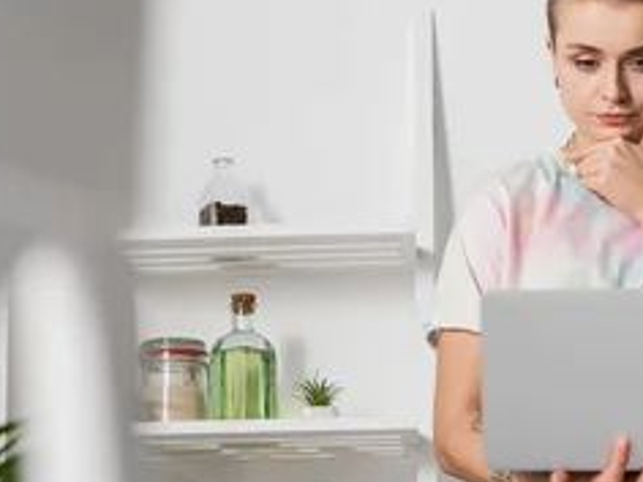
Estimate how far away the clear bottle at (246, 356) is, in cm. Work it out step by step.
Edge pixels: (242, 292), (241, 419)
Real size: about 16.2 cm
Size in the image = sqrt((242 - 241)^2 + (419 - 292)^2) = 127 px
Focal length: about 1990 px
Distance = focal length * real size / size in the image = 1990 * 16.2 / 127 = 253.8 cm
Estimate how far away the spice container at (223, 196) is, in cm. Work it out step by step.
Edge pixels: (223, 157), (223, 226)
Real size: about 9.0 cm
Size in the image = 226 - 157 = 69 px
Distance = focal length * real size / size in the image = 1990 * 9.0 / 69 = 259.6 cm
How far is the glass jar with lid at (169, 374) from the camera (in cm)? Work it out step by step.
Edge pixels: (173, 337), (173, 421)
Real size: about 10.6 cm
Size in the image = 421 - 337 = 84 px
Distance = focal length * real size / size in the image = 1990 * 10.6 / 84 = 251.1 cm
